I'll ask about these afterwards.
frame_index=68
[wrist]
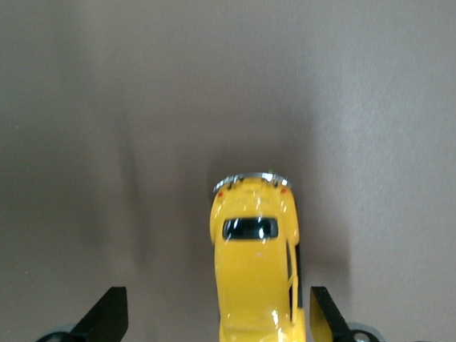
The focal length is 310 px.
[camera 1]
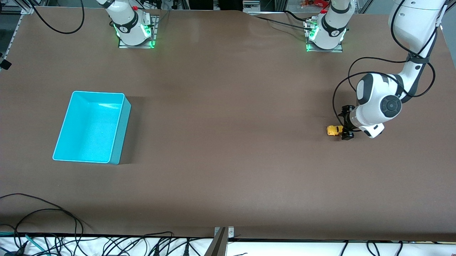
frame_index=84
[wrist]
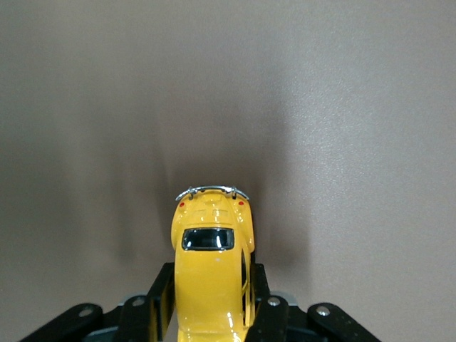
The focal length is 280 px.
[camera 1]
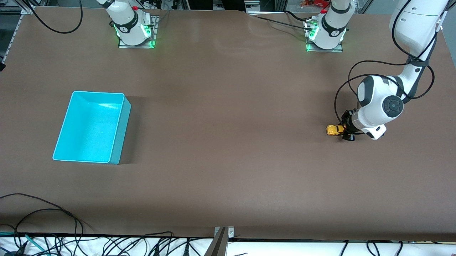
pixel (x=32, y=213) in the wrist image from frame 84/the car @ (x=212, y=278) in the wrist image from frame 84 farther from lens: Pixel (x=32, y=213) in the wrist image from frame 84.
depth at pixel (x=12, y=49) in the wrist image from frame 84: 154 millimeters.
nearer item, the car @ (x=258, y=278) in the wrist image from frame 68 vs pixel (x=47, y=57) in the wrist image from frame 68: The car @ (x=258, y=278) in the wrist image from frame 68.
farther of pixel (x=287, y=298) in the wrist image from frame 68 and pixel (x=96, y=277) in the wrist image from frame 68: Pixel (x=96, y=277) in the wrist image from frame 68.
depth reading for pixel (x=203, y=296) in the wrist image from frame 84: 134 millimeters.
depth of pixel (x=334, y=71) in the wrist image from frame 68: 149 millimeters.
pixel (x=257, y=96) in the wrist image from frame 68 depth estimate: 158 millimeters.
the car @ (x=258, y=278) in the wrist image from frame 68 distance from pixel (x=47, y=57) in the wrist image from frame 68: 165 millimeters.
